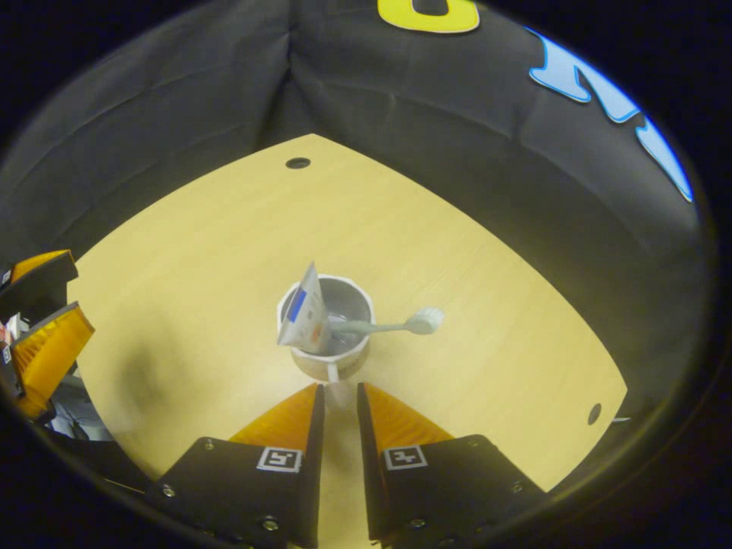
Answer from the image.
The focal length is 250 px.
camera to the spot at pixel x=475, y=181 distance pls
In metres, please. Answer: Around 0.387m.
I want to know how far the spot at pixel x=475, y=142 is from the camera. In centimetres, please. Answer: Approximately 33.7cm.
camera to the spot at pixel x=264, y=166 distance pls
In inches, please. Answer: Approximately 17.4in.
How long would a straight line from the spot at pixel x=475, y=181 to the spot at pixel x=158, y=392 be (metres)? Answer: Around 0.626m, point to point.
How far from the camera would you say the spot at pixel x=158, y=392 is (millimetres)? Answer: Its depth is about 193mm.
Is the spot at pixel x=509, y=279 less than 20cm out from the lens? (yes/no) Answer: no
